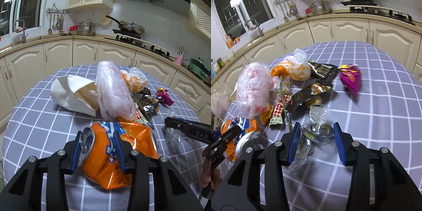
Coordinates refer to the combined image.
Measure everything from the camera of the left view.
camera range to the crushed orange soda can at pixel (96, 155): 4 in
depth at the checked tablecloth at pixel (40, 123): 6 in
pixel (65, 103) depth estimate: 7 in
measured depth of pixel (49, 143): 5 in
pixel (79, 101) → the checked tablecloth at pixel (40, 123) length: 3 in
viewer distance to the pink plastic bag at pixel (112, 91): 6 in
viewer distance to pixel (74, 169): 2 in
